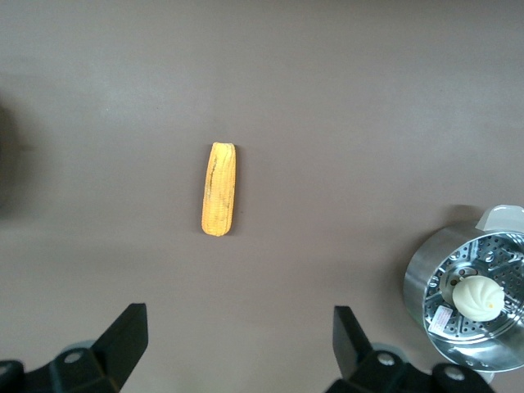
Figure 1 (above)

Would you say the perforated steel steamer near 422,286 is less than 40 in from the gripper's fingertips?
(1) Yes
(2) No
1
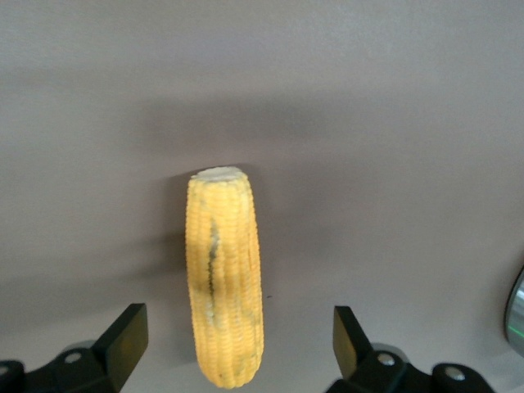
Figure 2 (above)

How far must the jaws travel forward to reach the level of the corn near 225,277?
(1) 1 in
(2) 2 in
1
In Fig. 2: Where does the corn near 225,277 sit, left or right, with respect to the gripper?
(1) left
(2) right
1
